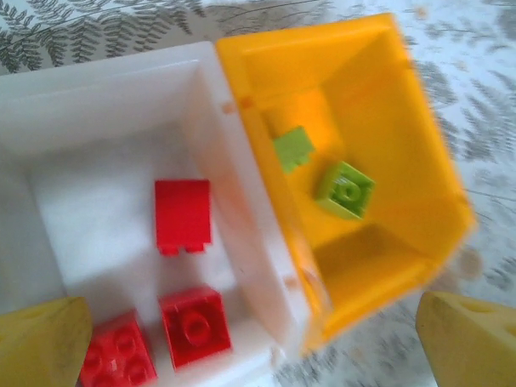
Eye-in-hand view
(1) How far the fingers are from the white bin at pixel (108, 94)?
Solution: 12.1cm
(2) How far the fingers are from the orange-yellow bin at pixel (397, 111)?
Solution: 17.3cm
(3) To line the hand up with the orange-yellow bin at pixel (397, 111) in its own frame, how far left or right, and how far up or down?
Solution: 9.4cm to the right, then 2.4cm up
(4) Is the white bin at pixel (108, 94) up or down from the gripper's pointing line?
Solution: up
